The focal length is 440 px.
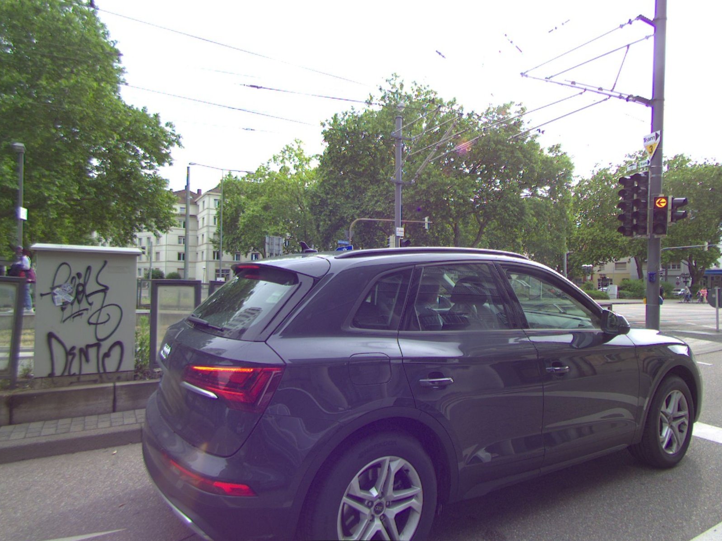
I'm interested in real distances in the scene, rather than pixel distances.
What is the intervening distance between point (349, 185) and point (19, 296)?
142 feet

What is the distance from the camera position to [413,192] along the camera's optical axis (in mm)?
37136

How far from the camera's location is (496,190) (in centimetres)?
3694

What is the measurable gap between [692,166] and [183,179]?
2433 inches

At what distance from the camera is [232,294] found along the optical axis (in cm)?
310

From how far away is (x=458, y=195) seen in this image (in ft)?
120

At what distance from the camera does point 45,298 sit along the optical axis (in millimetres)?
3935

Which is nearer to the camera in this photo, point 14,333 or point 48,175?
point 14,333

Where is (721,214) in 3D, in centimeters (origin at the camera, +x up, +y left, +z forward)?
(722, -4855, 6029)

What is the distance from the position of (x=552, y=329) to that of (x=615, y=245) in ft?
259

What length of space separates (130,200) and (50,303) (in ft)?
98.0

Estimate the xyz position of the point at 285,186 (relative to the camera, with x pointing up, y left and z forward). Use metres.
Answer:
(11.59, 10.91, 64.08)

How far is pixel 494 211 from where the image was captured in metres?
43.7

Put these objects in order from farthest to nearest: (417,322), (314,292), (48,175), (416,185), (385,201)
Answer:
(385,201)
(416,185)
(48,175)
(417,322)
(314,292)

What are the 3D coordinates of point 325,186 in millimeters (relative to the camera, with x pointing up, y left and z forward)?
(8180, 3647, 45333)

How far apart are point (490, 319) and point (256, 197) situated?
54405mm

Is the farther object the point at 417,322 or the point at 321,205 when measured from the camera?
the point at 321,205

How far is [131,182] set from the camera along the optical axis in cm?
3021

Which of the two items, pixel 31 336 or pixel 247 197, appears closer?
pixel 31 336

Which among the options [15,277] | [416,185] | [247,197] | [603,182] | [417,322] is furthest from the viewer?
[603,182]

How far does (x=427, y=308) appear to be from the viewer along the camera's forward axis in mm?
3668

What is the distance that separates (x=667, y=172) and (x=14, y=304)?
3072 inches

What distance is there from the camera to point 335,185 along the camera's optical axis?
172 ft
